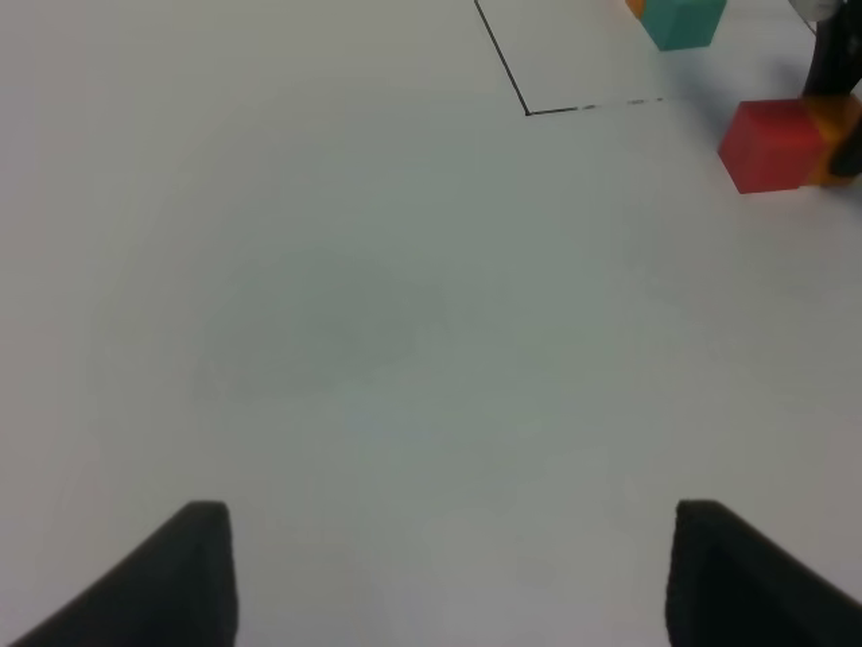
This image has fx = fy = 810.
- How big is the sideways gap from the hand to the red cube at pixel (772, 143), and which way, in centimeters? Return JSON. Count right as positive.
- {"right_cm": 18.9}
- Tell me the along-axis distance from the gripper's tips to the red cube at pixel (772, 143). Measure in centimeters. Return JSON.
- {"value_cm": 36.9}
